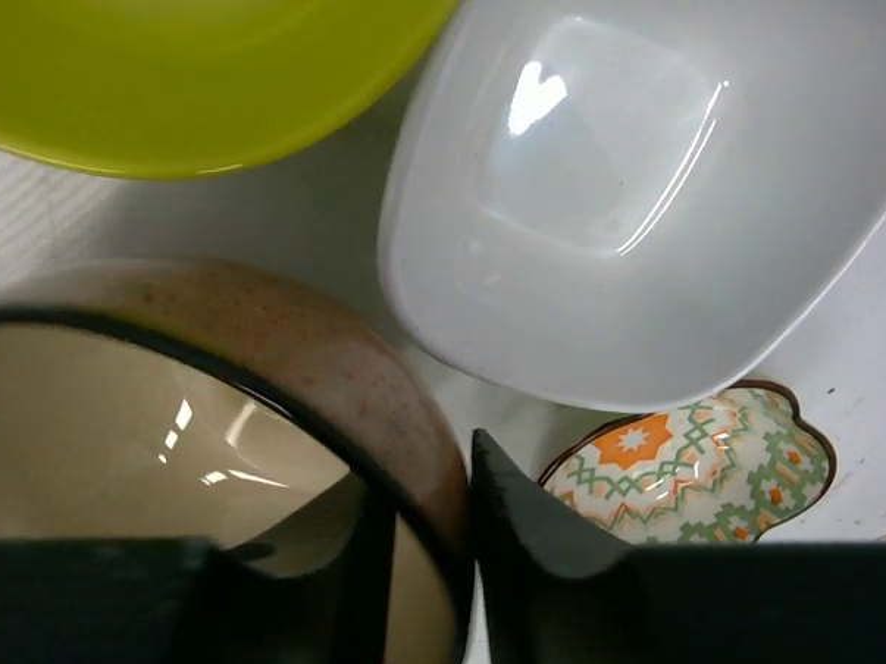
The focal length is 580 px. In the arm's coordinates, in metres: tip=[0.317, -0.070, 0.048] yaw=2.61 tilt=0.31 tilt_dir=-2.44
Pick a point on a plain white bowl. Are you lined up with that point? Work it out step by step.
Plain white bowl: at (634, 184)
Going straight down, the gripper lands at: (436, 431)
Error right in the picture: about 0.058 m
Error up in the picture: about 0.050 m
Picture right, in the arm's axes = (cos(yaw), sin(yaw)) = (cos(2.61), sin(2.61)) = (-0.862, 0.507)
Picture up, in the arm's axes = (-sin(yaw), cos(yaw)) = (-0.507, -0.862)
Move = error right * picture right + error up * picture up = 0.058 * (-0.862, 0.507) + 0.050 * (-0.507, -0.862) = (-0.075, -0.014) m
Target = tip + move = (0.317, -0.070) + (-0.075, -0.014) = (0.242, -0.084) m
Distance to move = sqrt((-0.075)^2 + (-0.014)^2) = 0.076 m
Lined up (within 0.02 m)? 0.076 >= 0.02, so no
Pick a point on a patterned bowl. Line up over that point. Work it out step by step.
Patterned bowl: at (719, 469)
Going straight down, the gripper lands at: (436, 431)
Error right in the picture: about 0.107 m
Error up in the picture: about -0.053 m
Picture right, in the arm's axes = (cos(yaw), sin(yaw)) = (cos(2.61), sin(2.61)) = (-0.862, 0.507)
Picture up, in the arm's axes = (-sin(yaw), cos(yaw)) = (-0.507, -0.862)
Move = error right * picture right + error up * picture up = 0.107 * (-0.862, 0.507) + (-0.053) * (-0.507, -0.862) = (-0.065, 0.100) m
Target = tip + move = (0.317, -0.070) + (-0.065, 0.100) = (0.252, 0.030) m
Distance to move = sqrt((-0.065)^2 + 0.100^2) = 0.119 m
Lined up to begin with (within 0.02 m)? 0.119 >= 0.02, so no
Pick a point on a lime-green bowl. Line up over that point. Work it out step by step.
Lime-green bowl: at (147, 88)
Going straight down, the gripper lands at: (436, 431)
Error right in the picture: about -0.053 m
Error up in the picture: about 0.080 m
Picture right, in the arm's axes = (cos(yaw), sin(yaw)) = (cos(2.61), sin(2.61)) = (-0.862, 0.507)
Picture up, in the arm's axes = (-sin(yaw), cos(yaw)) = (-0.507, -0.862)
Move = error right * picture right + error up * picture up = -0.053 * (-0.862, 0.507) + 0.080 * (-0.507, -0.862) = (0.005, -0.096) m
Target = tip + move = (0.317, -0.070) + (0.005, -0.096) = (0.322, -0.166) m
Distance to move = sqrt(0.005^2 + (-0.096)^2) = 0.096 m
Lined up to begin with (within 0.02 m)? 0.096 >= 0.02, so no
